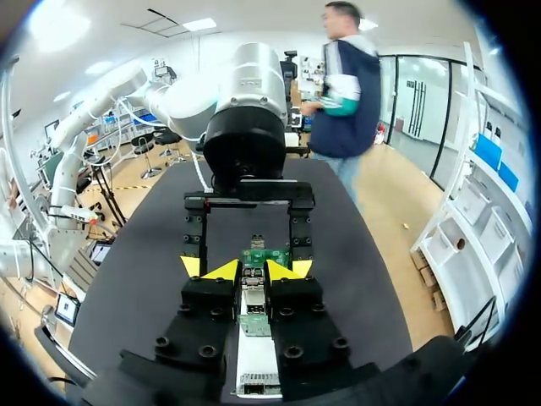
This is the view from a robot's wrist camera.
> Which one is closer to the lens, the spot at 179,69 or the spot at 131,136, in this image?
spot at 179,69
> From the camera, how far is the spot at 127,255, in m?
0.336
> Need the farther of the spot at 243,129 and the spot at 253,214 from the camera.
spot at 253,214
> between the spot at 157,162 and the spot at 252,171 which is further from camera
spot at 157,162
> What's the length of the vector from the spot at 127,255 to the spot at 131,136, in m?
4.898
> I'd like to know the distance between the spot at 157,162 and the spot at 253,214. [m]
2.919
